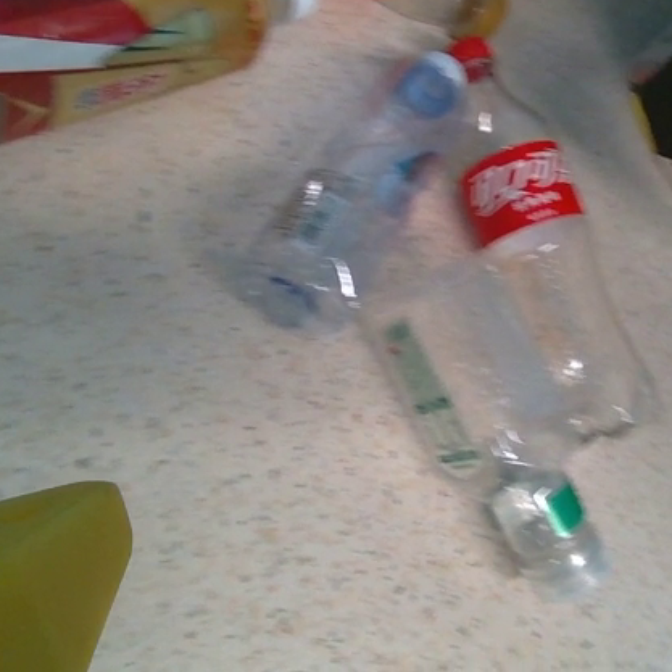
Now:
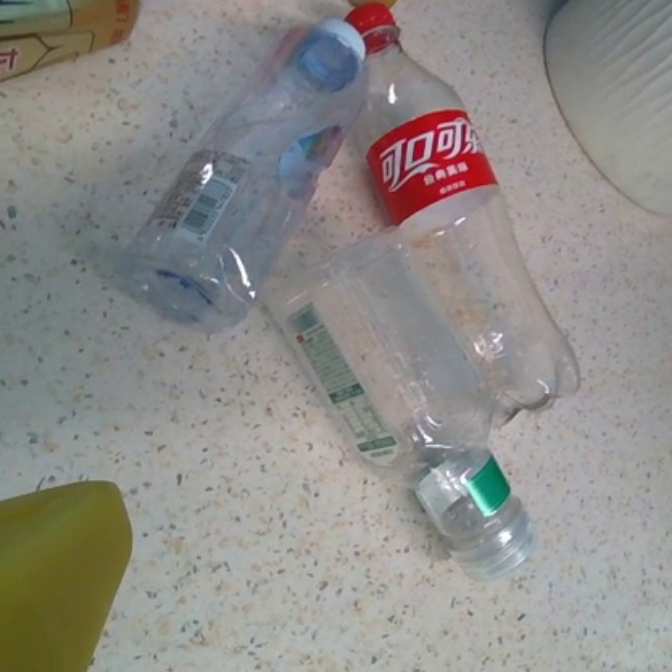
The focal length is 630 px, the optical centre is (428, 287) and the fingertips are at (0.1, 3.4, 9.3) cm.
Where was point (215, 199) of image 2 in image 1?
[325, 213]
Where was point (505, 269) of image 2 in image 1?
[586, 298]
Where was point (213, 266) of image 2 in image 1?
[320, 276]
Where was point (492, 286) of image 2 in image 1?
[573, 312]
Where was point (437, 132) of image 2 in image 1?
[527, 161]
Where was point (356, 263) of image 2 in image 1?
[447, 282]
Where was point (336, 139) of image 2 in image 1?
[431, 164]
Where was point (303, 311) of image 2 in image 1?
[396, 324]
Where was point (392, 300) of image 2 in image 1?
[479, 319]
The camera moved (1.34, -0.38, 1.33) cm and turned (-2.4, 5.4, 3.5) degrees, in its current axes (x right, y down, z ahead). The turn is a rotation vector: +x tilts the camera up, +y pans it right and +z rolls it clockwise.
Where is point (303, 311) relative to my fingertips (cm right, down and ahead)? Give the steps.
Match in image 1: (396, 324)
Lens distortion: small
With the camera's turn undone = (396, 324) rotated by (2.4, -5.4, -3.5) degrees = (338, 302)
Disparity in x = 338 - 303 = 35 px
Pixels from centre = 338 - 428 = -90 px
Depth = (focal length · move right - pixels from centre · move ahead) / disparity = (630 · 1.34 - (-90) · 1.33) / 35 = (844.2 - (-119.7)) / 35 = 963.9 / 35 = 27.5 cm
Right of the camera = (x - centre x) · depth / focal length = (303 - 428) · 27.5 / 630 = -5.5 cm
Down from the camera = (y - centre y) · depth / focal length = (311 - 287) · 27.5 / 630 = 1.0 cm
From the fingertips = (right, down, depth) - fingertips = (-5.5, 1.0, 27.5) - (0.1, 3.4, 9.3) = (-5.6, -2.4, 18.2) cm
Is that point where the fingertips would close? no
